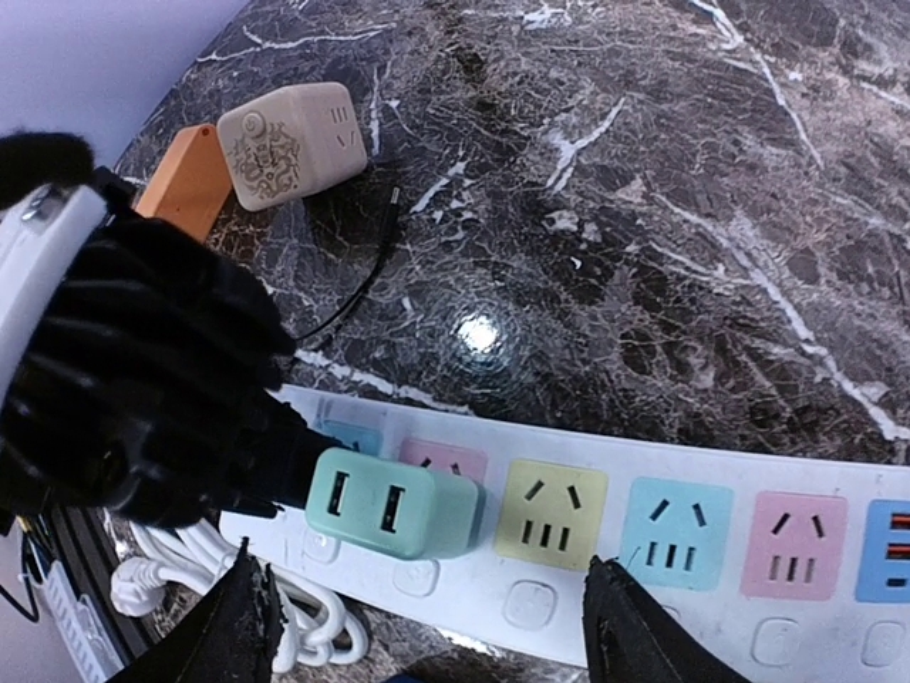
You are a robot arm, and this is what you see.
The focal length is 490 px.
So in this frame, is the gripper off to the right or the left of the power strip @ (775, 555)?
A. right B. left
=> B
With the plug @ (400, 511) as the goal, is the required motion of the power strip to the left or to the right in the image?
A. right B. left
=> B
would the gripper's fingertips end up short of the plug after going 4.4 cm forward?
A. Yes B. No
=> B
